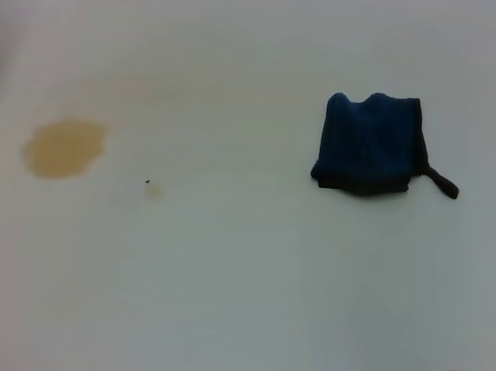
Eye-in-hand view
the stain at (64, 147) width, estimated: 0.079m
